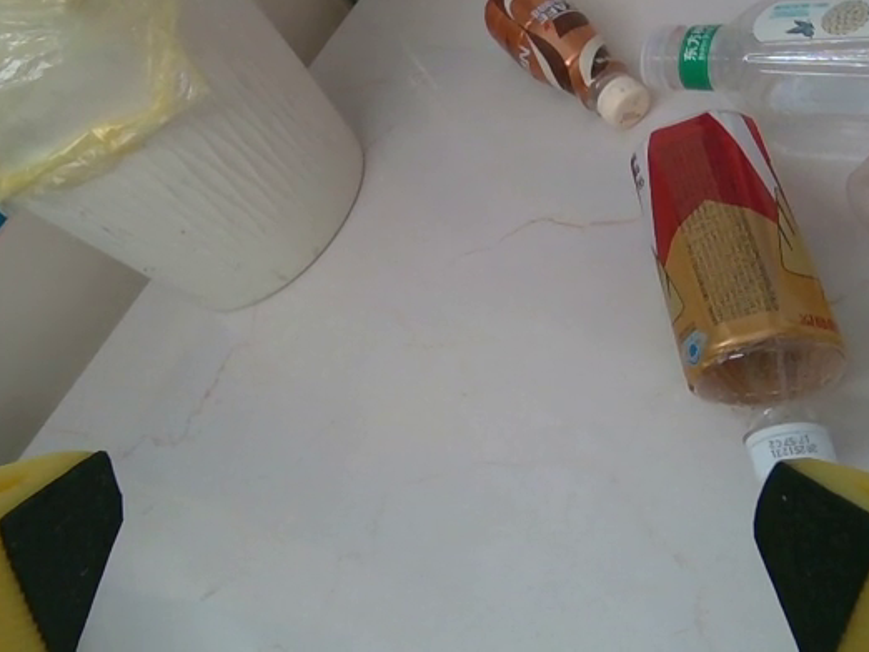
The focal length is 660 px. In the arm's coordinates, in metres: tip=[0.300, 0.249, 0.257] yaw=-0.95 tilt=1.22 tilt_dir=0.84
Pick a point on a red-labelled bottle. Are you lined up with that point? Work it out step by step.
Red-labelled bottle: pixel (731, 271)
Spot straight below the gripper: below the image
Offset right in the image ≈ 0.047 m
Offset up in the image ≈ 0.142 m
Image right, in the arm's axes = (cos(yaw), sin(yaw)) = (cos(-0.95), sin(-0.95)) = (0.582, -0.813)
Image up, in the arm's axes = (-sin(yaw), cos(yaw)) = (0.813, 0.582)
Move = offset right × image right + offset up × image up = 0.047 × (0.582, -0.813) + 0.142 × (0.813, 0.582) = (0.143, 0.044) m
Goal = tip + move = (0.300, 0.249) + (0.143, 0.044) = (0.443, 0.293) m
Length of the move = √(0.143² + 0.044²) = 0.150 m
Lined up (within 0.02 m)? 0.150 ≥ 0.02, so no
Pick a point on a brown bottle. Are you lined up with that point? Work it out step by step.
Brown bottle: pixel (548, 39)
Spot straight below the gripper: below the image
Offset right in the image ≈ -0.015 m
Offset up in the image ≈ 0.385 m
Image right, in the arm's axes = (cos(yaw), sin(yaw)) = (cos(-0.95), sin(-0.95)) = (0.582, -0.813)
Image up, in the arm's axes = (-sin(yaw), cos(yaw)) = (0.813, 0.582)
Move = offset right × image right + offset up × image up = -0.015 × (0.582, -0.813) + 0.385 × (0.813, 0.582) = (0.304, 0.236) m
Goal = tip + move = (0.300, 0.249) + (0.304, 0.236) = (0.604, 0.485) m
Length of the move = √(0.304² + 0.236²) = 0.385 m
Lined up (within 0.02 m)? 0.385 ≥ 0.02, so no
